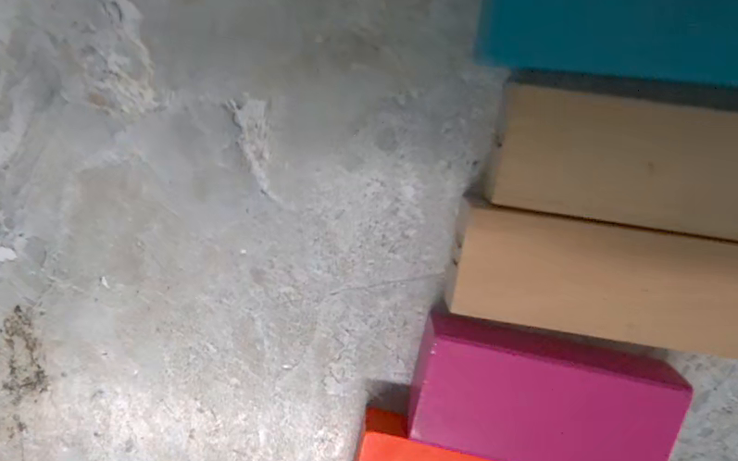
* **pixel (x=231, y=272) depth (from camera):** 16 cm
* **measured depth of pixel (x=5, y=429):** 17 cm
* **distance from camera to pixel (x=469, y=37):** 16 cm
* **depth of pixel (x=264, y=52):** 15 cm
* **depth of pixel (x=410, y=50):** 16 cm
